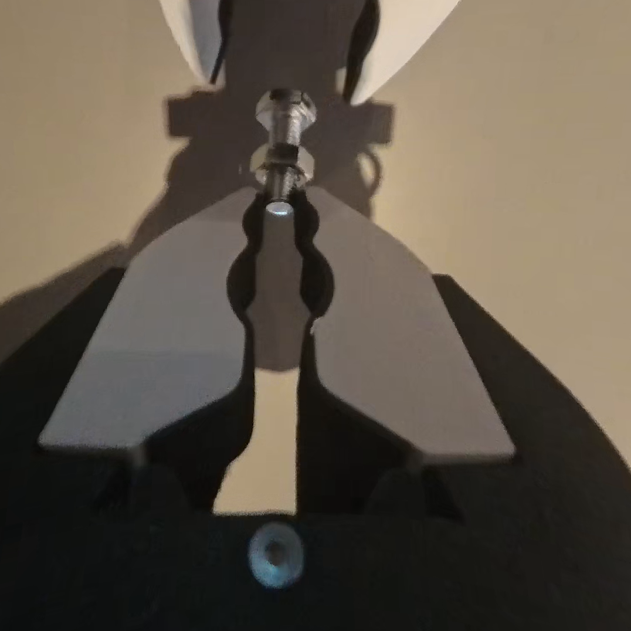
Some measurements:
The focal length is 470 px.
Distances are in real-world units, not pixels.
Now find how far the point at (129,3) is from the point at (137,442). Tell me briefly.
Looks like 18.2 cm.
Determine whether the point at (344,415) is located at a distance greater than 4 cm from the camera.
yes
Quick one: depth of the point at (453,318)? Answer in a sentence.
Its depth is about 8.8 cm.
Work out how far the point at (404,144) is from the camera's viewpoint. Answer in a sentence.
It's roughly 20.0 cm from the lens.
